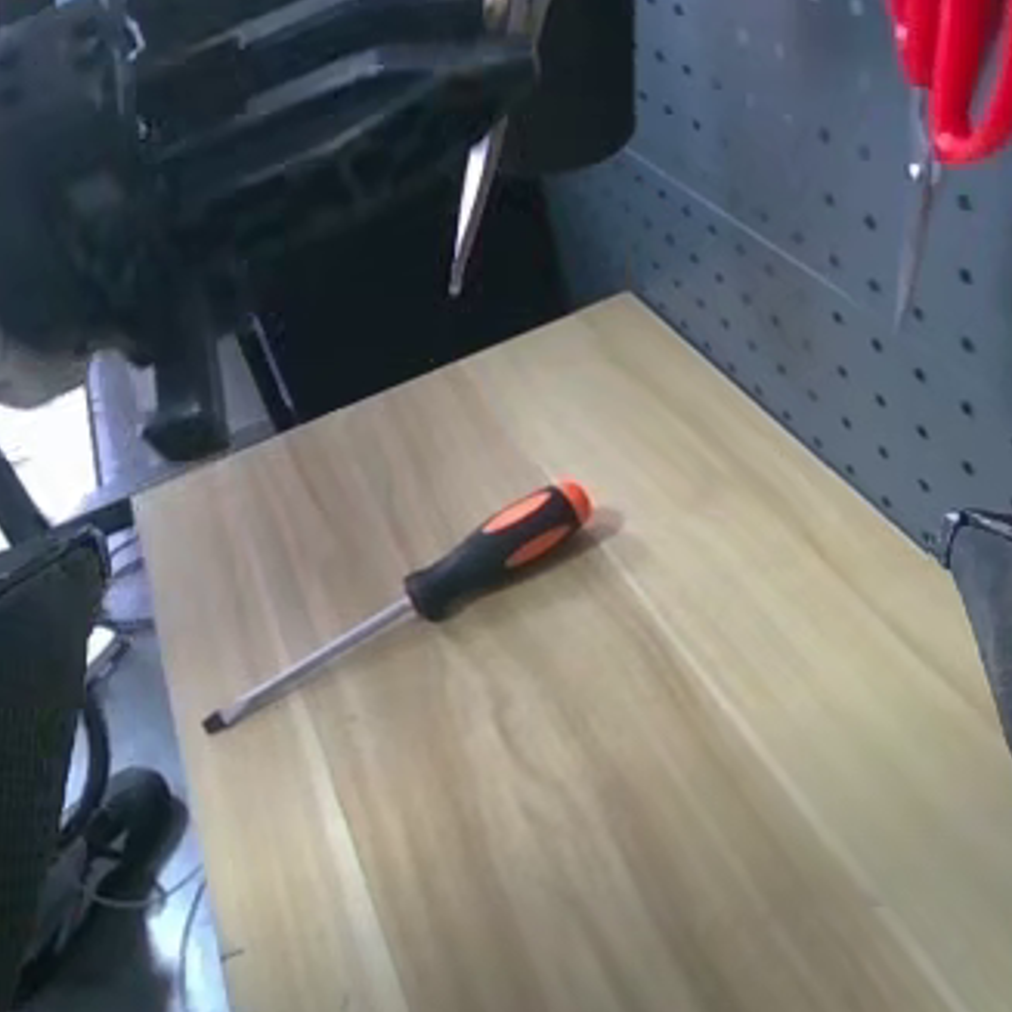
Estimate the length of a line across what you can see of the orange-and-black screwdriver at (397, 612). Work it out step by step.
Physical size ≈ 17.9 cm
Edge pixels: (209, 730), (587, 494)
Apparent size = √((587 − 209)² + (730 − 494)²) = 446 px
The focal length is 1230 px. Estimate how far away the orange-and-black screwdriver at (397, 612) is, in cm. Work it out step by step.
Distance from the camera = focal length × physical size / apparent size = 1230 × 17.9 / 446 = 49.4 cm
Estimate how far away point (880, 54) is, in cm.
35.3
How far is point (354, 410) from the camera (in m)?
0.65
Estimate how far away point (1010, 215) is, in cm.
32.5
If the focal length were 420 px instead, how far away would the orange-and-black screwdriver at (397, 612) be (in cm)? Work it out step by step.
Distance from the camera = focal length × physical size / apparent size = 420 × 17.9 / 446 = 16.9 cm
